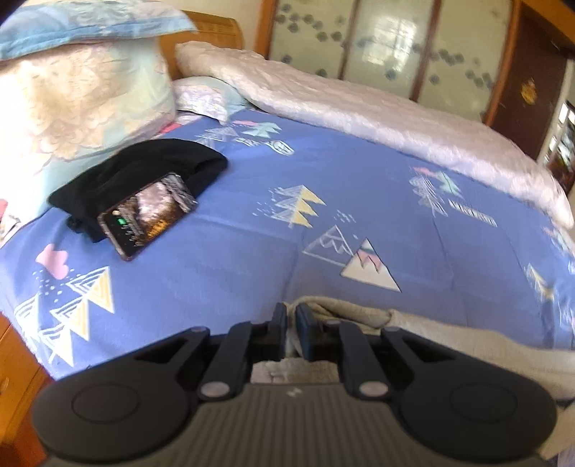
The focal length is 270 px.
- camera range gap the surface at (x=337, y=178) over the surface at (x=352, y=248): 17 cm
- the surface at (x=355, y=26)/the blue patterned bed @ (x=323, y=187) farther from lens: the surface at (x=355, y=26)
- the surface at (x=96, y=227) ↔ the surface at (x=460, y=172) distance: 104 cm
